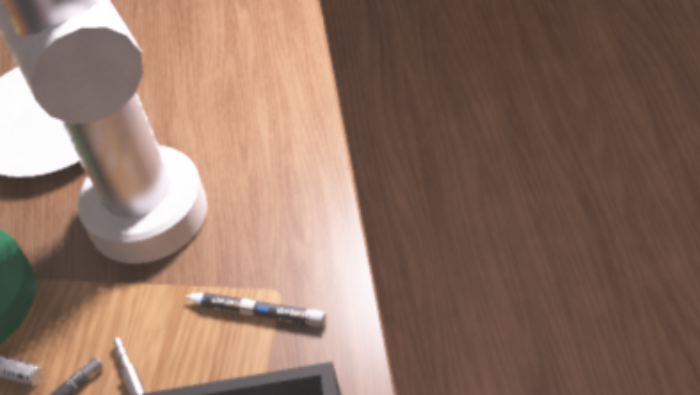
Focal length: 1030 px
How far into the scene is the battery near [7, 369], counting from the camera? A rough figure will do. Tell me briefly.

Estimated at 29 inches.

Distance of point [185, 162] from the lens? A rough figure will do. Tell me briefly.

32 inches from the camera.

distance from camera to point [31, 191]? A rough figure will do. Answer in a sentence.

That's 34 inches.

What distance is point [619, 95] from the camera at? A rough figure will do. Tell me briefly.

Roughly 77 inches from the viewpoint.

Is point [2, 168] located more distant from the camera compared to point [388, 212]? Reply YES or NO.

NO.

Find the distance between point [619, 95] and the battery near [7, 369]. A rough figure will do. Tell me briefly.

Roughly 58 inches in a straight line.

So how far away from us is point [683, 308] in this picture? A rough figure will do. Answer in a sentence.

It's roughly 65 inches from the lens.

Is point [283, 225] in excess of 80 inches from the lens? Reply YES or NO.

NO.

